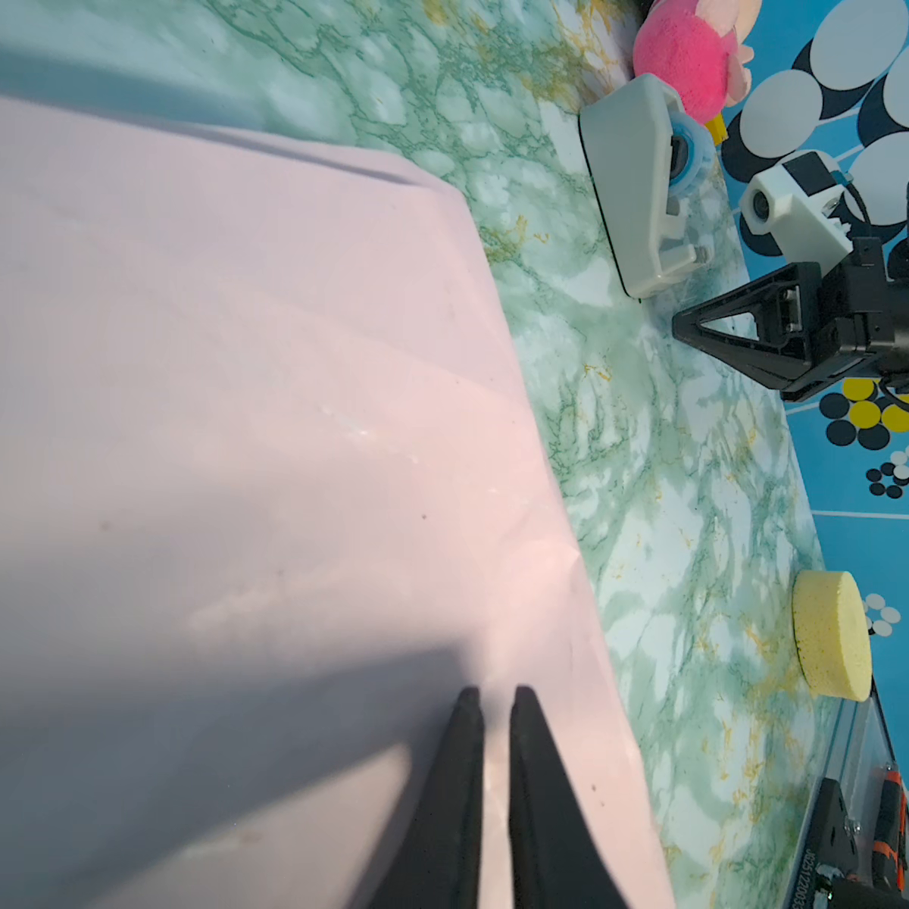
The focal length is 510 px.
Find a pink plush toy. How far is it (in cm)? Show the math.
Position in the image: (690, 48)
Opposite edges: (634, 51), (745, 63)
Apparent size = √((745 − 634)² + (63 − 51)²) = 112 px
Physical size ≈ 8.0 cm
Distance = focal length × physical size ÷ apparent size = 510 × 8.0 ÷ 112 = 36.4 cm
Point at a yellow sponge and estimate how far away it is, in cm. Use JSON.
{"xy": [832, 632], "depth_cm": 42.4}
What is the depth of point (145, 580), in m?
0.07
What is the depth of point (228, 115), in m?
0.16
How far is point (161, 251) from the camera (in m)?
0.07
